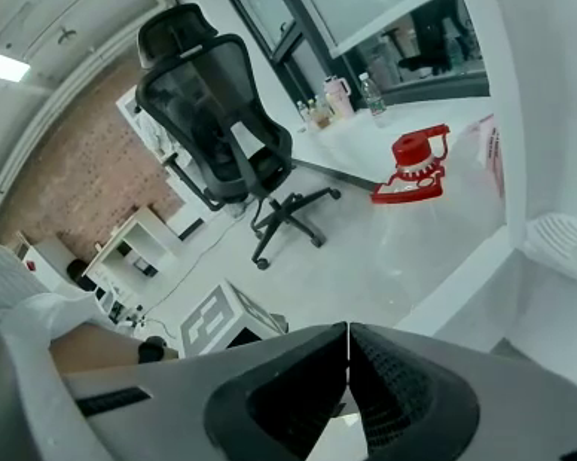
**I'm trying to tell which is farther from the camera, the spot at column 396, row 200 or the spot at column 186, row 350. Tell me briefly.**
My answer is the spot at column 396, row 200.

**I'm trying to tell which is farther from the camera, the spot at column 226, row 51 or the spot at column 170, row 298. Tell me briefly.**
My answer is the spot at column 170, row 298.

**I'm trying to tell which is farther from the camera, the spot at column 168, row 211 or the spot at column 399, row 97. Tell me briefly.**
My answer is the spot at column 168, row 211.

